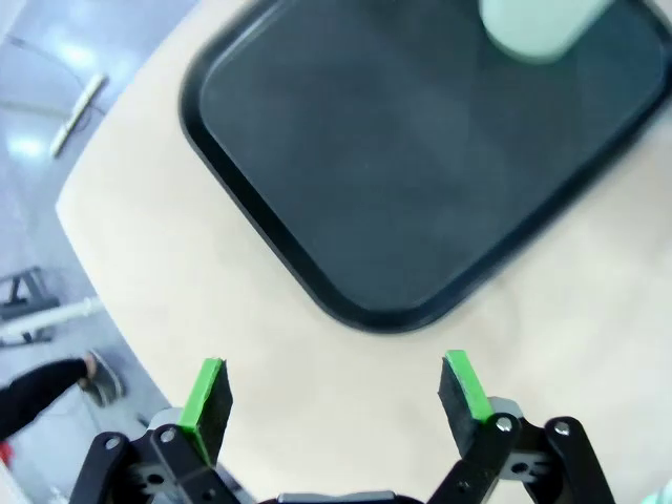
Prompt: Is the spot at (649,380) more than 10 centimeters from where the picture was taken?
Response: yes

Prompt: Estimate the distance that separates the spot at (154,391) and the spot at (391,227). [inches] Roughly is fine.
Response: 62 inches

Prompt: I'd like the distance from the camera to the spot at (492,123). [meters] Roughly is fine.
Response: 0.22 meters

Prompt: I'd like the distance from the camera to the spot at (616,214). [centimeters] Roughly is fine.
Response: 20 centimeters

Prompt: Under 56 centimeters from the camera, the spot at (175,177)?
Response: yes

